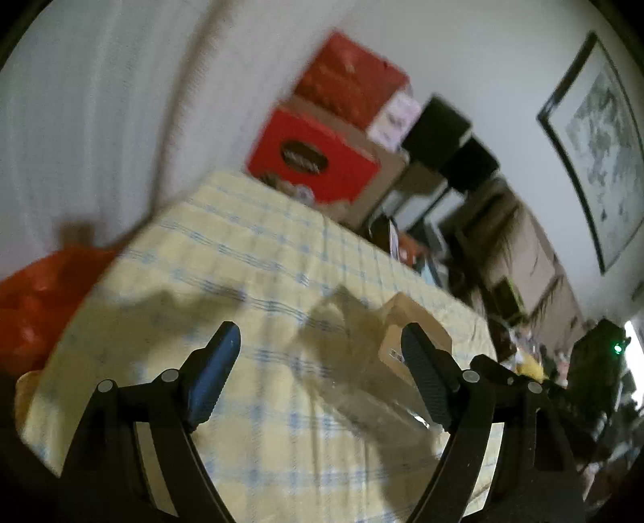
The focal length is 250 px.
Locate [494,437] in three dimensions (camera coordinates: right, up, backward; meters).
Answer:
(0.267, -0.272, -0.232)

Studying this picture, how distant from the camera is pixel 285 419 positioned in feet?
0.492

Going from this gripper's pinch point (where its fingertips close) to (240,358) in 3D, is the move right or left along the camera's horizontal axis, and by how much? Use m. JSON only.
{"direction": "left", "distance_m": 0.058}

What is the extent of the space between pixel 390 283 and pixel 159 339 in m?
0.289

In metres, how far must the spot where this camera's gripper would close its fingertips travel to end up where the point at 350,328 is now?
0.123

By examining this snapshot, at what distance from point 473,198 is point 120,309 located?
1.288 meters

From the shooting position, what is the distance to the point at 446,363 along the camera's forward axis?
0.077 meters

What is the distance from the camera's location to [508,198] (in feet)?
2.827

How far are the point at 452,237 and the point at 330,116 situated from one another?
81.2 cm

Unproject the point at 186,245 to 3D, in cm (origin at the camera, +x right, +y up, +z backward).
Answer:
(-12.1, 1.2, -20.3)

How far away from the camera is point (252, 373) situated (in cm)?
16.3

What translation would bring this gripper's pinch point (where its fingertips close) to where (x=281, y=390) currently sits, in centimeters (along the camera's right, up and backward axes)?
(-2.8, -6.3, -3.5)

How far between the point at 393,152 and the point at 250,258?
539 millimetres

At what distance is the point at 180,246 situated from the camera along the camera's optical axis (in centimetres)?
19.8

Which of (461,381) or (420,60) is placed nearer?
(461,381)

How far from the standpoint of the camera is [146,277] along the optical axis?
0.162m

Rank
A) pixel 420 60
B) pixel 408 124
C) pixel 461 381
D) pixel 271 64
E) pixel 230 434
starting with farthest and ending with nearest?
pixel 420 60, pixel 408 124, pixel 271 64, pixel 230 434, pixel 461 381

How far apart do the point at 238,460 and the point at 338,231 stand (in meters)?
0.303

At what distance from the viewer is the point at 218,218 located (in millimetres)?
245

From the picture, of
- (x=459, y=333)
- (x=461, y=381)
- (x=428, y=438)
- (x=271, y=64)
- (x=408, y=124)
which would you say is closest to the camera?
(x=461, y=381)

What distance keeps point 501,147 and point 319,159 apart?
92.9 centimetres

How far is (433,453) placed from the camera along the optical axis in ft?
0.584

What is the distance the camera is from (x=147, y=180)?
24.8 cm

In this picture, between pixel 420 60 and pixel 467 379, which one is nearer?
pixel 467 379

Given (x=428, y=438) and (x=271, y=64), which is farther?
(x=271, y=64)

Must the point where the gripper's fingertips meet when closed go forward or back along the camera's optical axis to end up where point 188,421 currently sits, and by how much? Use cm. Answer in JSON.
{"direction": "back", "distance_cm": 7.6}

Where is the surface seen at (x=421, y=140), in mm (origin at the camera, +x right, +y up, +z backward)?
(313, 366, -659)
